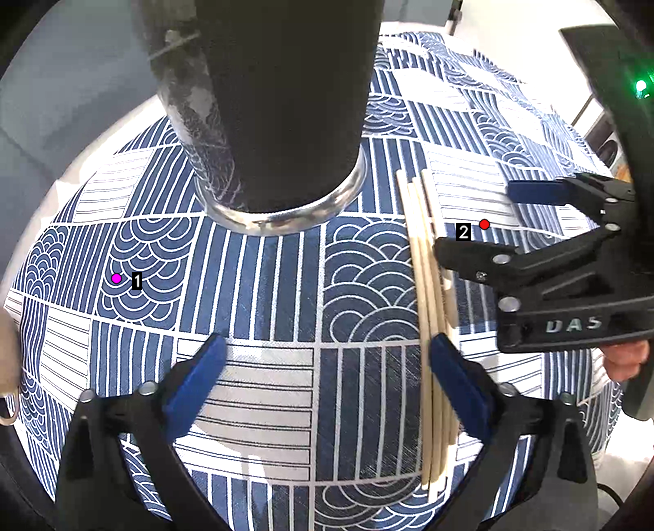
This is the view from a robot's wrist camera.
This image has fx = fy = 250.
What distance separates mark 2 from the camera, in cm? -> The depth is 14.8cm.
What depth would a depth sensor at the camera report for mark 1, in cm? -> Its depth is about 12.3cm.
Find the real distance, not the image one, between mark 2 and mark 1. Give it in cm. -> Somewhere around 25.1cm.
